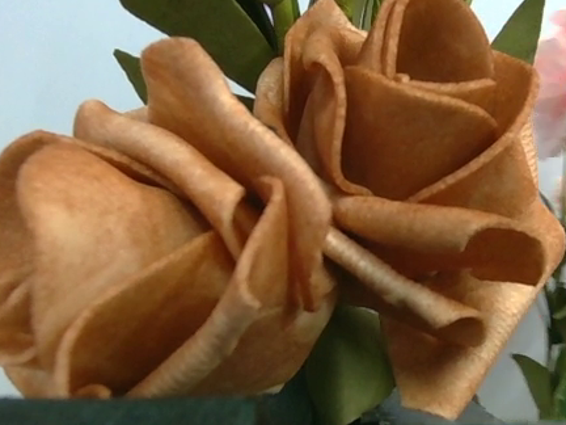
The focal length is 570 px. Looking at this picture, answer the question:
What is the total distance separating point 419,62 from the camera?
0.07m

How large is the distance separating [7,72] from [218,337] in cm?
29.2

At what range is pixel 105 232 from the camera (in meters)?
0.06

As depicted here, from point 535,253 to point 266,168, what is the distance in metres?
0.03

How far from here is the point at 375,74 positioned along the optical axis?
66 mm

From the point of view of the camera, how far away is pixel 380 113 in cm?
6.6

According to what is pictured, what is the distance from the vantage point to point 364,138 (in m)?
0.07

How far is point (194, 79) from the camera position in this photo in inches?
2.70

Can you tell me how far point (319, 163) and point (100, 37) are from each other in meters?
0.28

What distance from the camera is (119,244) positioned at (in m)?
0.06

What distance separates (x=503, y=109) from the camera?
0.231ft

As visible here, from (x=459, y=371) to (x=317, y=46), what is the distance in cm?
4.7

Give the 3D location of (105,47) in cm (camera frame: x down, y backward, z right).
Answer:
(-8.7, -31.4, -9.3)

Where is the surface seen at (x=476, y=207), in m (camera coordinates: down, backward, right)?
(-0.001, -0.068, 0.024)

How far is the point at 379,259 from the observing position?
0.220 ft

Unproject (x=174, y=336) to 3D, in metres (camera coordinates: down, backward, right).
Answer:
(0.014, -0.065, -0.012)

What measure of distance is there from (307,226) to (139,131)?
0.078 feet

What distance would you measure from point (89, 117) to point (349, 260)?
38 millimetres
